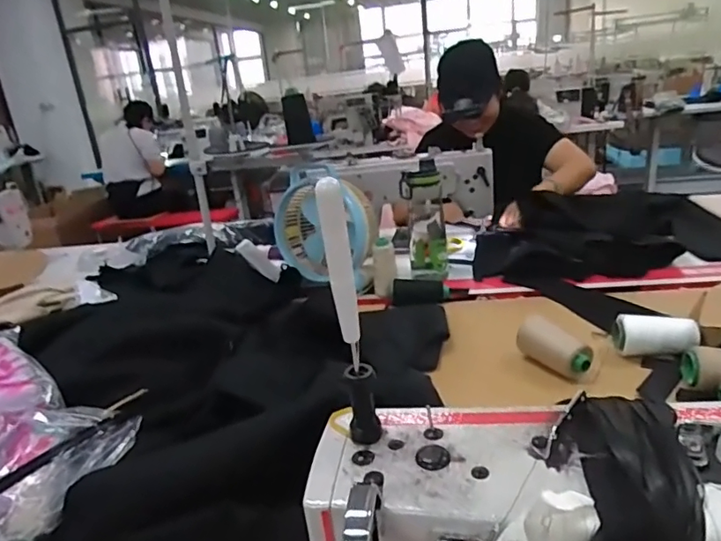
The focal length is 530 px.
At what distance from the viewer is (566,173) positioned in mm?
1405

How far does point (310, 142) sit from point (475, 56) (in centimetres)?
64.0

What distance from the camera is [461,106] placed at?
1389 millimetres

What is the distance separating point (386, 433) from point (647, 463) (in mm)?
124

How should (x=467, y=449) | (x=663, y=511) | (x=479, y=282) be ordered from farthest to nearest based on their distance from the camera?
1. (x=479, y=282)
2. (x=467, y=449)
3. (x=663, y=511)

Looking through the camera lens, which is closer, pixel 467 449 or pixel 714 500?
pixel 714 500

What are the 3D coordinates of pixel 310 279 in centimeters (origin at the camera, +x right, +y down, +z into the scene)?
(-10.4, 1.9, 111.0)

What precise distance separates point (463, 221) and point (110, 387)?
101.3cm

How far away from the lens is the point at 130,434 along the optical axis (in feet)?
1.739

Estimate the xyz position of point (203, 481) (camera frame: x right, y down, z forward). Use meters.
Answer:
(-0.140, 0.188, 0.475)

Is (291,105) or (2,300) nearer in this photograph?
(291,105)

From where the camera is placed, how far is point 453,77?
1.402 metres

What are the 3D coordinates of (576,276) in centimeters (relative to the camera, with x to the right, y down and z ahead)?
(41.1, 1.1, 101.5)

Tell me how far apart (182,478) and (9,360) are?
1.024ft

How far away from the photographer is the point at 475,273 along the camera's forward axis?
1.086 metres

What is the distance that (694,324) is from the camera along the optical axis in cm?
71.2

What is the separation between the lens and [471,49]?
1.377 meters

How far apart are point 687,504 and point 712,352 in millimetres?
526

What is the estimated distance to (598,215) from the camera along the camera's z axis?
127.9 centimetres

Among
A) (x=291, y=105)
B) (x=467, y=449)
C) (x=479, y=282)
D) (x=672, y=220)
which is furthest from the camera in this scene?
(x=672, y=220)

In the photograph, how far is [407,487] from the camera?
25.1 cm

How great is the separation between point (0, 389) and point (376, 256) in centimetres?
64.5

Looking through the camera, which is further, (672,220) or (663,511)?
(672,220)
